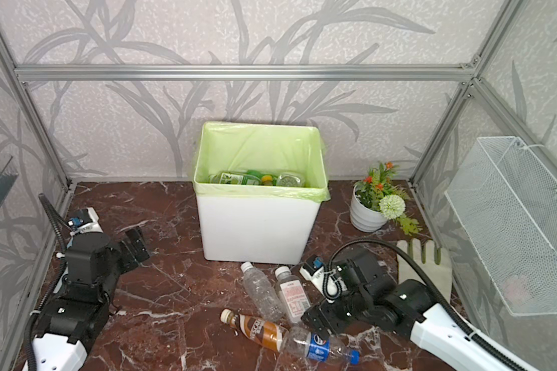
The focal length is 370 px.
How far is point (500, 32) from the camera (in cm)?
88.0
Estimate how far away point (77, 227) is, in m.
0.643
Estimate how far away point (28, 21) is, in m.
0.884
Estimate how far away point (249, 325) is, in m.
0.867
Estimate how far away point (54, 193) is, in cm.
123.6
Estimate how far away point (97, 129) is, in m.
1.134
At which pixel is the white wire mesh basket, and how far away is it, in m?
(532, 259), 0.792 m
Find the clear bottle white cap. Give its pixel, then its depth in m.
(263, 295), 0.955 m
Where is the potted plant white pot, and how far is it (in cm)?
(377, 200), 100.5 cm
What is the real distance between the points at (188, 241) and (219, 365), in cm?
36.8
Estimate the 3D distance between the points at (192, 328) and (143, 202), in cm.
46.1
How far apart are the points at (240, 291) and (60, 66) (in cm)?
75.6
